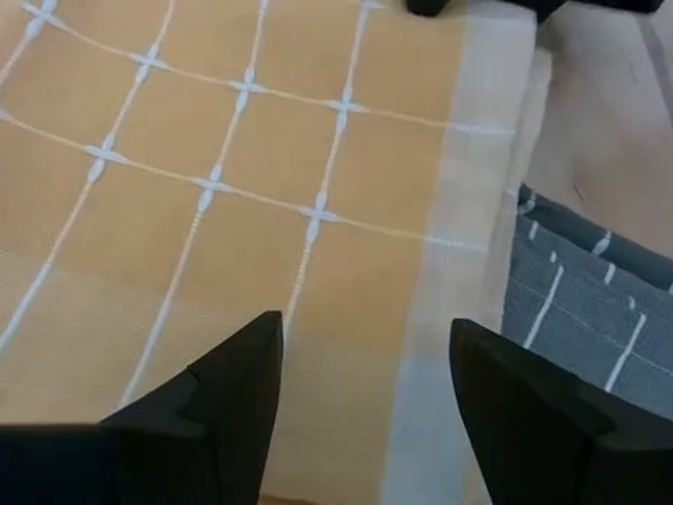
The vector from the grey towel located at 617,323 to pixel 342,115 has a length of 0.119 m.
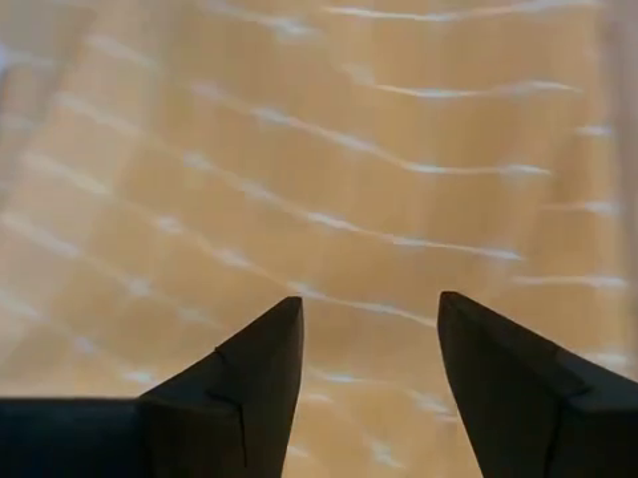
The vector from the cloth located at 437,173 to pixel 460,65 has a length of 0.048 m.
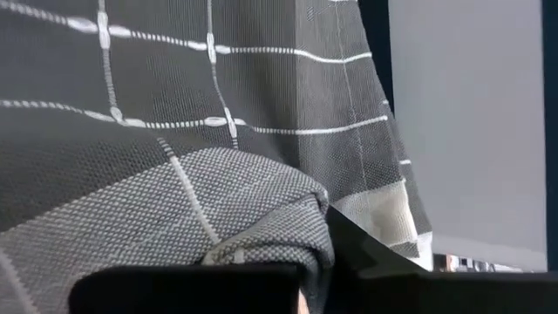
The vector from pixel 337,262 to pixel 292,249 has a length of 0.012 m.
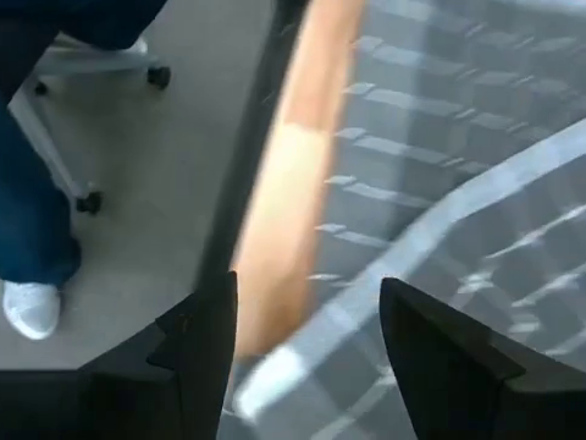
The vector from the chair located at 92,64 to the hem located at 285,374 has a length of 1.082 m.
